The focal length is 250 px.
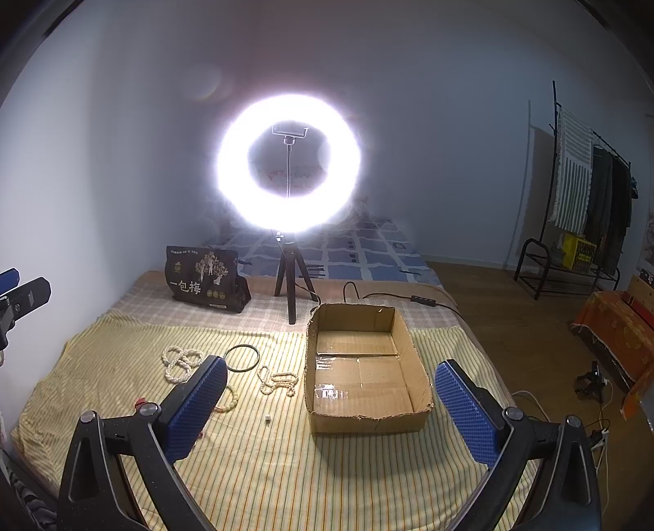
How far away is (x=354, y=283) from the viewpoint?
2.424ft

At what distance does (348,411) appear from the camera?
1.122 feet

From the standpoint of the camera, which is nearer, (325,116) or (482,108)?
(325,116)

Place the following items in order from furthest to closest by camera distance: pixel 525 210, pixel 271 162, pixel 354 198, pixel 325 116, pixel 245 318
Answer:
1. pixel 525 210
2. pixel 354 198
3. pixel 245 318
4. pixel 271 162
5. pixel 325 116

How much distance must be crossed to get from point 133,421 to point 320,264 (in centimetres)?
86.1

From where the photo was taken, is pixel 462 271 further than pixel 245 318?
Yes

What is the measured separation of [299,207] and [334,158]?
0.124 m

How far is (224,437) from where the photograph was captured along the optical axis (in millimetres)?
288

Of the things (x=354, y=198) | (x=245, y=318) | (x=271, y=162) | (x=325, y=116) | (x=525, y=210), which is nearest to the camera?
(x=325, y=116)

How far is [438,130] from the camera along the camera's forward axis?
56.30 inches

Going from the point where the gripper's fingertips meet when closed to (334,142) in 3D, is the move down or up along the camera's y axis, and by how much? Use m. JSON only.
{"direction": "up", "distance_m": 0.308}

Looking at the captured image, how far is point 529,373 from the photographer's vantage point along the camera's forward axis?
2.610 feet

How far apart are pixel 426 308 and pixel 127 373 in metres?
0.712

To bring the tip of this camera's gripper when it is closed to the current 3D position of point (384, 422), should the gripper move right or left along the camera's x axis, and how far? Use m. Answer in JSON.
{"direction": "right", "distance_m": 0.068}

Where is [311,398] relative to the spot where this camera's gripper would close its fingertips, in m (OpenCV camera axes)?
(-0.027, 0.128, 0.207)

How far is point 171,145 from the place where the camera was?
722mm

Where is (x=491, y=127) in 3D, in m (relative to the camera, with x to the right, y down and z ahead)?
(1.232, -1.193, 1.346)

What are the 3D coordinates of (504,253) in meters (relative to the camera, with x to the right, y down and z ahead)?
(1.531, -0.265, 1.813)

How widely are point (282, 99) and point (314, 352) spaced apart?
1.562 feet

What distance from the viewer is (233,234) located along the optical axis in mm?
1206

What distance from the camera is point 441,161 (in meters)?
1.539

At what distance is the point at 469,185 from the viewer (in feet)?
5.238

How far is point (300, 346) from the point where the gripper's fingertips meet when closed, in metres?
0.369

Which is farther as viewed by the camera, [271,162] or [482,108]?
[482,108]

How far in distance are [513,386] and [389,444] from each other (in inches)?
32.41

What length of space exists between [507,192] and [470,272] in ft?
2.489

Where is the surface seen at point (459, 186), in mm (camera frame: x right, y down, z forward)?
(975, -731, 1613)
